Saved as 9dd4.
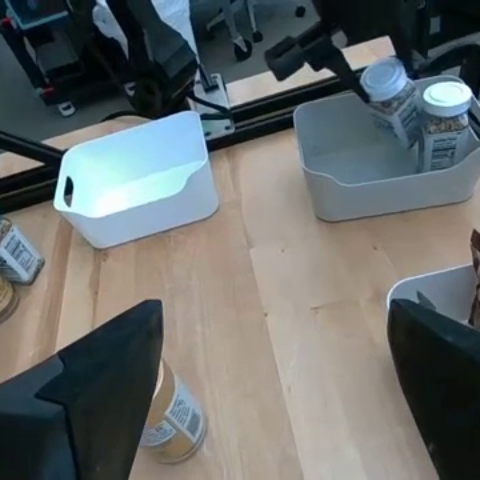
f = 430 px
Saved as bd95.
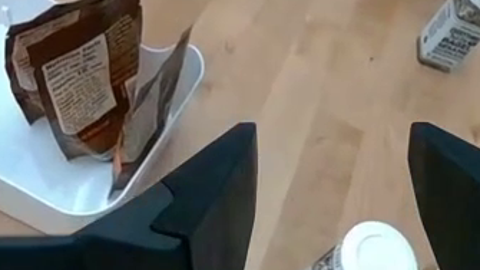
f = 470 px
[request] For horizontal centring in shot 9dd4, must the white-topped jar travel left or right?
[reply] Left.
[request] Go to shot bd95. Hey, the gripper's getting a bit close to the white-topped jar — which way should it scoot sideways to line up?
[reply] Right.
